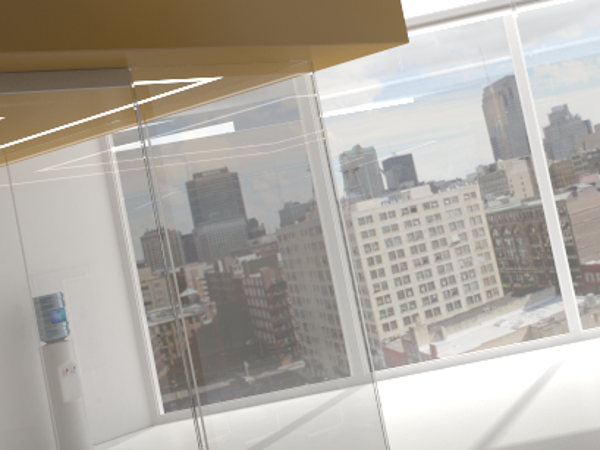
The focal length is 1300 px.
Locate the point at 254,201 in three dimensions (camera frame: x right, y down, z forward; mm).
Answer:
(-303, -163, 8915)

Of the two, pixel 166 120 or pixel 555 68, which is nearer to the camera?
pixel 166 120

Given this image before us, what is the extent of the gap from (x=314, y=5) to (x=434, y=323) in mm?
8642

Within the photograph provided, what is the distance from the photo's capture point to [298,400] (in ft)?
29.3

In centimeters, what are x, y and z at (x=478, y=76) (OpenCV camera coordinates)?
(232, -192, 1670)

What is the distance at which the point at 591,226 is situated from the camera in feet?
54.0

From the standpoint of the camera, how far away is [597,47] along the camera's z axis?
53.7ft

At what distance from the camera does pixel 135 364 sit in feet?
26.2

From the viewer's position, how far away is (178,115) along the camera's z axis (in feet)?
28.0

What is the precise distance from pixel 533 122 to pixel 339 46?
311 inches

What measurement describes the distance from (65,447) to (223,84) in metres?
2.65

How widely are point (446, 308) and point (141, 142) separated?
922 centimetres

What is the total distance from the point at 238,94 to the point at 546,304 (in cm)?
868

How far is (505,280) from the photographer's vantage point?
658 inches

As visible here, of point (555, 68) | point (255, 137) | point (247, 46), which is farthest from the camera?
point (555, 68)

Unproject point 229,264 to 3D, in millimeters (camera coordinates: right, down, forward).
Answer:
(-452, 252, 8657)

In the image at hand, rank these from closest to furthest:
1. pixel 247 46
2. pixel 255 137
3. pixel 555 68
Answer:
pixel 247 46
pixel 255 137
pixel 555 68

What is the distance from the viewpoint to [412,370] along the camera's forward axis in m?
17.0

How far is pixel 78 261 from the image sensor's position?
25.6 feet

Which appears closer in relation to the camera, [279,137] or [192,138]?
[192,138]

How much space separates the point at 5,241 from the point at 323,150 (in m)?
2.79

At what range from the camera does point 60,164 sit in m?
7.80

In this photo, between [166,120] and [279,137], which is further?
[279,137]
